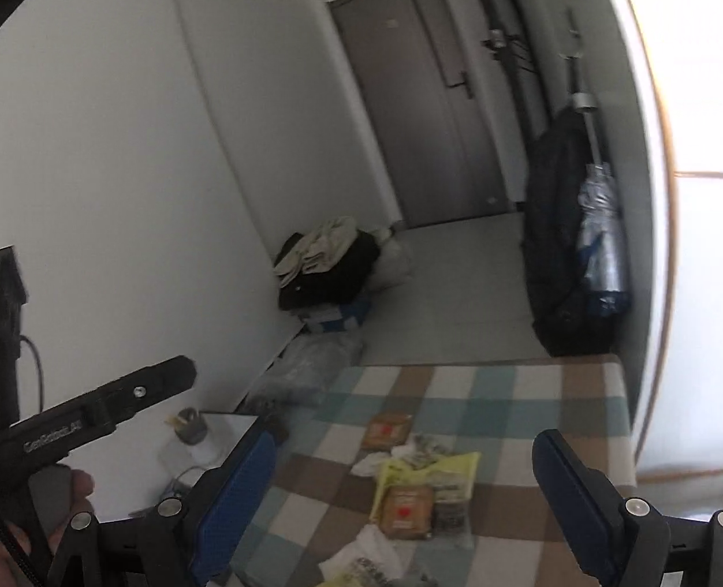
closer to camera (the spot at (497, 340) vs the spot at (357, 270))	The spot at (497, 340).
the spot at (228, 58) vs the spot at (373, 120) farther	The spot at (373, 120).
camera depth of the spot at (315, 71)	204 cm.
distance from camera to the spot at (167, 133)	114 cm.
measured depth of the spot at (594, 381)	38 cm.
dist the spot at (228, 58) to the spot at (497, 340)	178 cm.
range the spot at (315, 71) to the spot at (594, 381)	240 cm.
